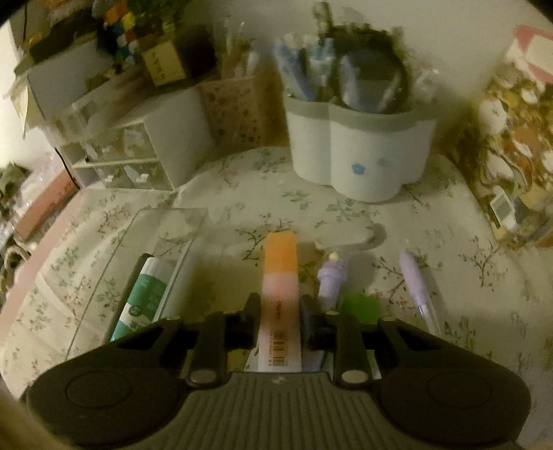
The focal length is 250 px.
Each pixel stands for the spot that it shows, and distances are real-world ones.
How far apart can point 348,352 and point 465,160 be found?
28.7cm

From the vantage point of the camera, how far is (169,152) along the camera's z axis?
251 millimetres

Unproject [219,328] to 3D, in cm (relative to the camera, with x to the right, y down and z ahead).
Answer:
(-1.9, 2.9, 8.0)

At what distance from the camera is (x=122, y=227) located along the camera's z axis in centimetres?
24.8

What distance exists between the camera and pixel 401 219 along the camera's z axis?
8.24 inches

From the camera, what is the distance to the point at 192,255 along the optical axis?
0.670 ft

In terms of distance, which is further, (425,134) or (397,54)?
(425,134)

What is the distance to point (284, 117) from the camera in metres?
0.320

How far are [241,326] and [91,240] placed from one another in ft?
0.852

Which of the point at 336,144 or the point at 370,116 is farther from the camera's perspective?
the point at 336,144

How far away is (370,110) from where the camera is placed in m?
0.174

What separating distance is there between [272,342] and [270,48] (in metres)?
0.312

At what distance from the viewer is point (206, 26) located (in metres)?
0.234

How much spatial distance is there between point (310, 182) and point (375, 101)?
0.351ft

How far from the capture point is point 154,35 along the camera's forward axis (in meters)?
0.211

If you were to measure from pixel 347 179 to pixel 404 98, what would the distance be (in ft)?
0.285

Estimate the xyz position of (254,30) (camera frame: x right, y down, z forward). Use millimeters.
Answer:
(-29, -255, 235)

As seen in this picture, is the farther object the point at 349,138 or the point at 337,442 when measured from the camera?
the point at 349,138

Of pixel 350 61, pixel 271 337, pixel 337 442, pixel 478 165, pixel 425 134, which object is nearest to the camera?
pixel 337 442

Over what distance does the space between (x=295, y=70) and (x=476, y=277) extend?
218mm

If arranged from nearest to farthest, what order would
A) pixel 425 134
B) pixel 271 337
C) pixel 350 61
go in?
pixel 271 337, pixel 350 61, pixel 425 134

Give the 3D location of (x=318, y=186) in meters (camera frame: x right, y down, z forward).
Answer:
(0.039, -0.054, 0.251)

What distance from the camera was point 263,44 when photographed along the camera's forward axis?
246 mm
